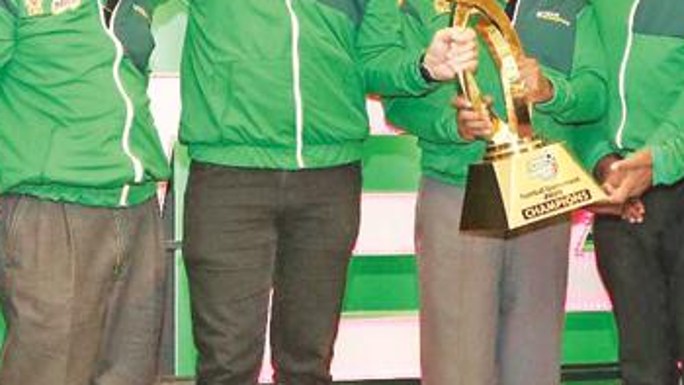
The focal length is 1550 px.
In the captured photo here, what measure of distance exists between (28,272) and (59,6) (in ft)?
1.98

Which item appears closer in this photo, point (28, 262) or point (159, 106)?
point (28, 262)

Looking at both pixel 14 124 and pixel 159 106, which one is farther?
pixel 159 106

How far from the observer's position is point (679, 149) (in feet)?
12.1

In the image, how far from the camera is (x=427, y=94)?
152 inches

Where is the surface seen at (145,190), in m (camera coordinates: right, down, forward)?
(-0.46, 0.00, 3.66)

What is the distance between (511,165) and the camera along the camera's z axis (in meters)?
3.53

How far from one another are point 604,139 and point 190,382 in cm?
133

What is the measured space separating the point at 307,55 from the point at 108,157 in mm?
521

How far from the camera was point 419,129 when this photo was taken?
3903 mm

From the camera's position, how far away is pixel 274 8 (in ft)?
11.9

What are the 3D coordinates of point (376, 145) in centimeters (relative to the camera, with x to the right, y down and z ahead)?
(11, -14, 477)

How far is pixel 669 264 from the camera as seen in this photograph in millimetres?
3858

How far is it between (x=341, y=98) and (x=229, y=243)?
1.42ft

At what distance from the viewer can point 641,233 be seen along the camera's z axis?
3.86 meters

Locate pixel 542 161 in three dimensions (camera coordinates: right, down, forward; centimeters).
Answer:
(46, -7, 356)

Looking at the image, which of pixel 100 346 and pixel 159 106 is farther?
pixel 159 106

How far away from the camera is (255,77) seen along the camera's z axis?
3.60m

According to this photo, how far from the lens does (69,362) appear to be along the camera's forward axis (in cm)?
354

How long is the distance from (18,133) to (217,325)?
63 centimetres

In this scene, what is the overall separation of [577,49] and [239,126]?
35.9 inches
